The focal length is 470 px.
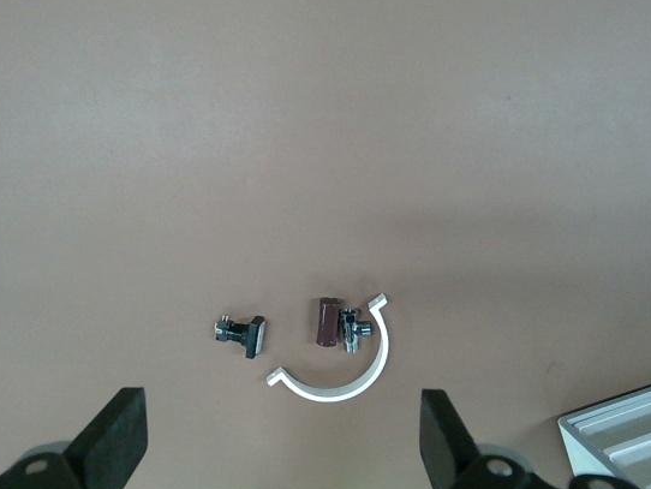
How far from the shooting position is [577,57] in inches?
23.64

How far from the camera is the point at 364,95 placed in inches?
23.38

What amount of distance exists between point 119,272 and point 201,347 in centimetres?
15.1

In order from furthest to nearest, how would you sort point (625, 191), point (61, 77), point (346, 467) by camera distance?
point (346, 467) → point (625, 191) → point (61, 77)

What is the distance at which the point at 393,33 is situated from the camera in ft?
1.909

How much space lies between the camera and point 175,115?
1.919 ft

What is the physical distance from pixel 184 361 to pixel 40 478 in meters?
0.573

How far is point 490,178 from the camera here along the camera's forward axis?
2.042 ft

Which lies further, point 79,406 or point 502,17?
point 79,406

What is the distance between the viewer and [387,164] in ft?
2.006

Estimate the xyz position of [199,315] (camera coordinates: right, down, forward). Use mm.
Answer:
(-172, 97, 634)

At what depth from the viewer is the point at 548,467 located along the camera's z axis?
705 mm

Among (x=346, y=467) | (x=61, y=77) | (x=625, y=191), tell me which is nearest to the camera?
(x=61, y=77)

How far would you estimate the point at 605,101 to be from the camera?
0.613m

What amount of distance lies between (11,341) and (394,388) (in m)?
0.538

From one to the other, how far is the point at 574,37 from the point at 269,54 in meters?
0.390

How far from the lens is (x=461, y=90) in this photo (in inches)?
23.62

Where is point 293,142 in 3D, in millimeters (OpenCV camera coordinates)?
(-41, -132, 599)

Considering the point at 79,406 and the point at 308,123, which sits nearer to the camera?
the point at 308,123

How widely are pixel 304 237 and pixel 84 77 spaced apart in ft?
1.126

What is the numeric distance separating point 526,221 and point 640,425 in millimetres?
326

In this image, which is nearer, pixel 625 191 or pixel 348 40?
pixel 348 40

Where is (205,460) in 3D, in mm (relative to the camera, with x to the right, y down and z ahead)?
(-174, 315, 673)
